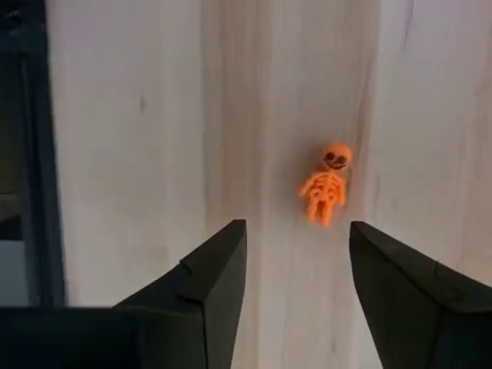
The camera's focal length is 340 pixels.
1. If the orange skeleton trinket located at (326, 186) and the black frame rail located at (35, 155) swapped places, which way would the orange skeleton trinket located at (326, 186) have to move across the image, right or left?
left
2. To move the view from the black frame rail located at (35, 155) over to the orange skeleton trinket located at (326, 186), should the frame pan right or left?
right
